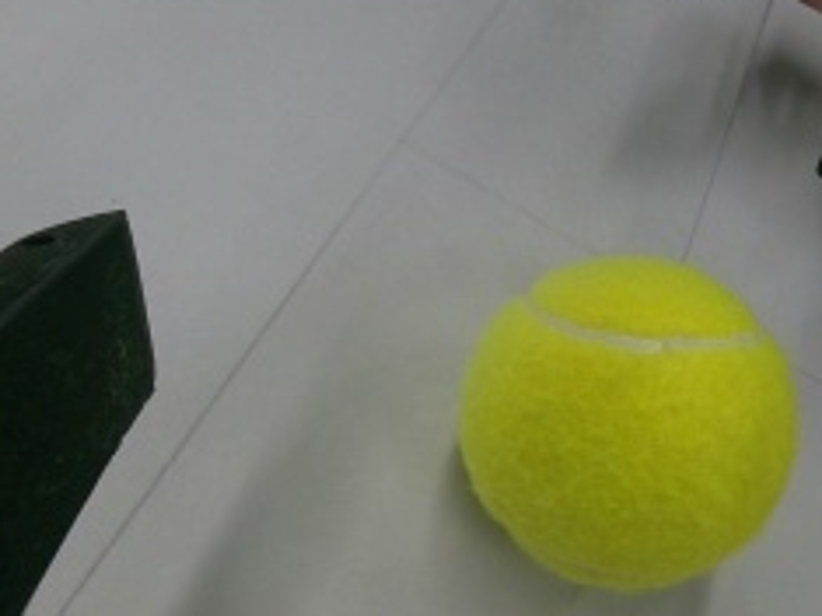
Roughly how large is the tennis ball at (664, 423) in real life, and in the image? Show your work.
True size ≈ 6.3 cm
Endpoints: (459, 423), (795, 423)
Size in pixels = 795 - 459 = 336 px
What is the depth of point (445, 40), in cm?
25.5
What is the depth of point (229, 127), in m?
0.209
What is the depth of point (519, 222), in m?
0.224
